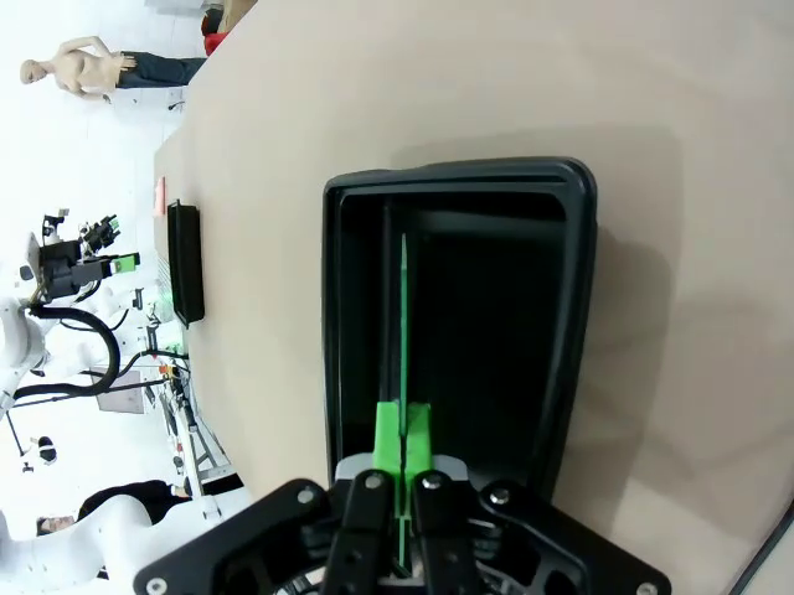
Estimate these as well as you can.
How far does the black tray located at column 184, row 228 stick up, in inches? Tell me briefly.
It stands 1.6 inches high.
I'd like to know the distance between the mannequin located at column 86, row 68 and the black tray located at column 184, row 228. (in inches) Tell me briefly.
~95.7 inches
